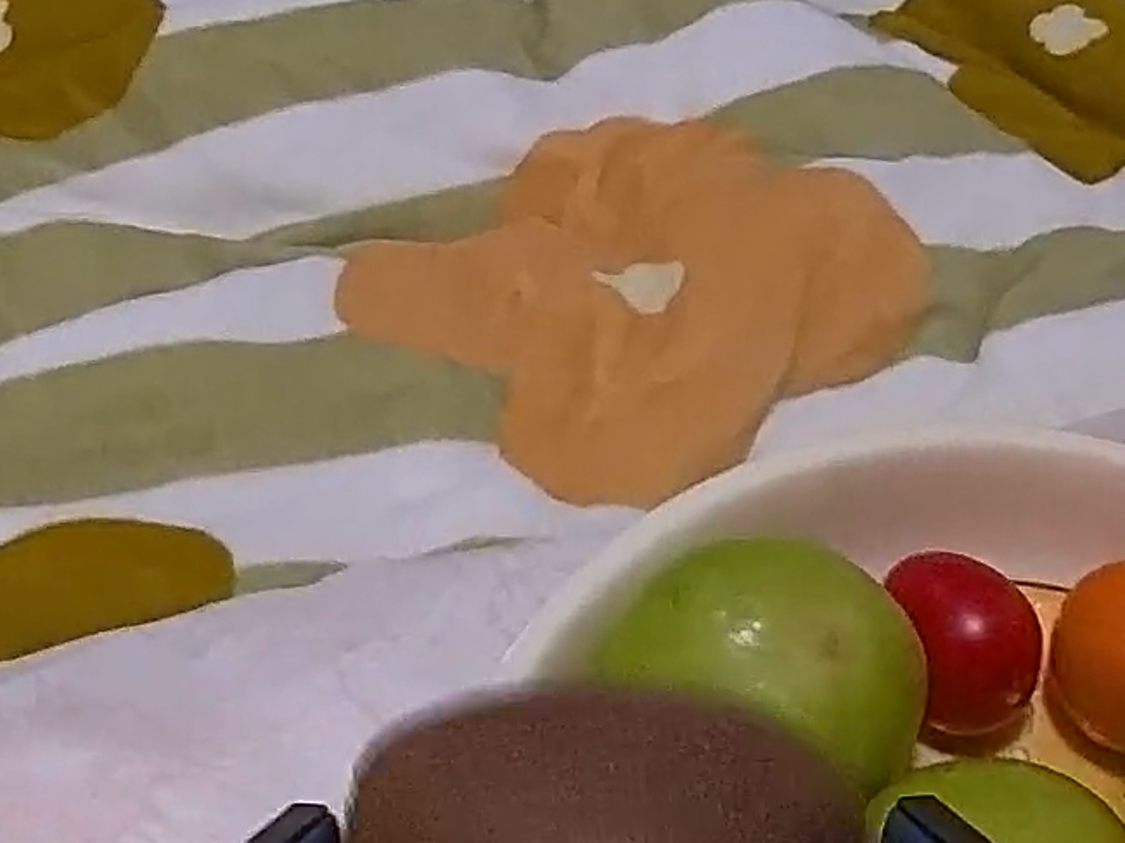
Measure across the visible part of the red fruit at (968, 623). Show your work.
True size ≈ 3.4 cm
Edges: (948, 550), (998, 732)
Apparent size = √((998 - 948)² + (732 - 550)²) = 189 px
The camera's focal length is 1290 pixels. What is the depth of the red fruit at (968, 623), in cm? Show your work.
Distance = focal length × true size / apparent size = 1290 × 3.4 / 189 = 23.2 cm
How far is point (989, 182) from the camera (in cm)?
64.6
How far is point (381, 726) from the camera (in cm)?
24.0
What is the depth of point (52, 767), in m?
0.23
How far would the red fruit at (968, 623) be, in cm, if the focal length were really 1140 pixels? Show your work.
Distance = focal length × true size / apparent size = 1140 × 3.4 / 189 = 20.5 cm
